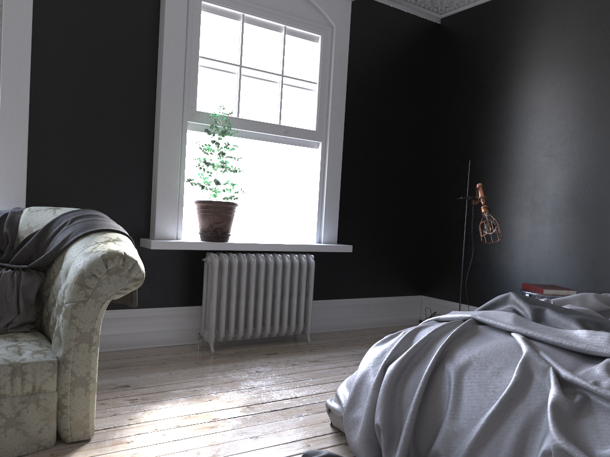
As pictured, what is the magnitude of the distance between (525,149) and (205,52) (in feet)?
10.2

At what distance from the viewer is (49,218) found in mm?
3118

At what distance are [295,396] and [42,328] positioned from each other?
158 cm

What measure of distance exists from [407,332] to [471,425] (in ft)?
2.28

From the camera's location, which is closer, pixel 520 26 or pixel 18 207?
pixel 18 207

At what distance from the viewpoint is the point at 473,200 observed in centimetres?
478

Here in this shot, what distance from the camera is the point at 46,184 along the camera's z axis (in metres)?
3.93

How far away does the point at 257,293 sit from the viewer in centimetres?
463

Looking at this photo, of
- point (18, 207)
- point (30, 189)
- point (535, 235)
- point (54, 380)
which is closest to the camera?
point (54, 380)

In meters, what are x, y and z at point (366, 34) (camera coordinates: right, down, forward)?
(0.63, -2.12, 5.48)

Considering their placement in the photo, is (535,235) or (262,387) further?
(535,235)

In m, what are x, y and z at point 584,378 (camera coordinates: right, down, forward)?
(1.06, 0.53, 2.00)

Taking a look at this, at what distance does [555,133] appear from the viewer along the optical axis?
4856 millimetres

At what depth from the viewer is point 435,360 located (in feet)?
7.79

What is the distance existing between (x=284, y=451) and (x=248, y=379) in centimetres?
113

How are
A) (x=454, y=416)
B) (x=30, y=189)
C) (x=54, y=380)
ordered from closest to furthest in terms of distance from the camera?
1. (x=454, y=416)
2. (x=54, y=380)
3. (x=30, y=189)

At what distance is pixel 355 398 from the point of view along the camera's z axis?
2559mm

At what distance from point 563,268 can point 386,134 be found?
2.22 m

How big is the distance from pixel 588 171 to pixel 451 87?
6.24 feet

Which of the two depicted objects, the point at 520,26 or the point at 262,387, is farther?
the point at 520,26

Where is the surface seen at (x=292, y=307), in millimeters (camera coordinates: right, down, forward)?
(-110, 617, 4764)

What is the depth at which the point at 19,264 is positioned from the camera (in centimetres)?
301

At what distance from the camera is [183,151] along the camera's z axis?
4378mm
